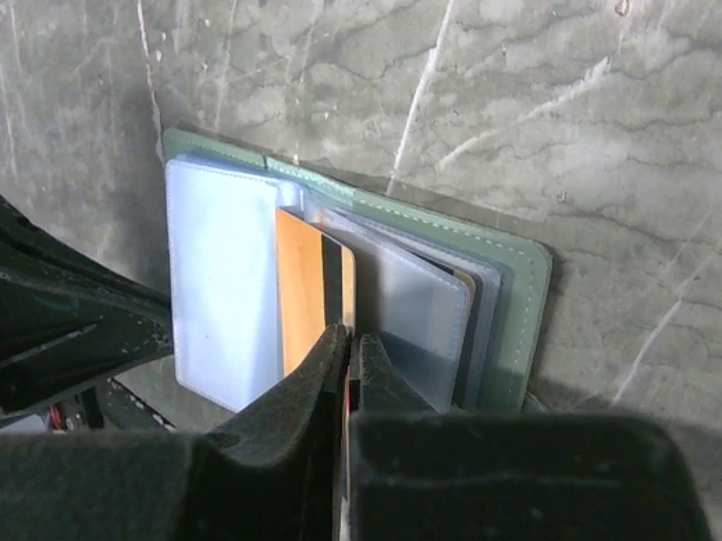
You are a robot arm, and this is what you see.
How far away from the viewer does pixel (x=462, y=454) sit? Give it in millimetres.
Approximately 32 millimetres.
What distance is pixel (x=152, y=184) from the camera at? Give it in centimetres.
I'd estimate 24.1 centimetres.
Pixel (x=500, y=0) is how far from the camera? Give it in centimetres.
It's roughly 11.6 centimetres from the lens.
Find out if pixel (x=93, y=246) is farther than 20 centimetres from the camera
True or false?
true
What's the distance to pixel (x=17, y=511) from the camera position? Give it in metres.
The camera is 0.031 metres from pixel (x=17, y=511).
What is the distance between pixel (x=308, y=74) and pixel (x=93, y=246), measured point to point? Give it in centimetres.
roughly 20.6 centimetres
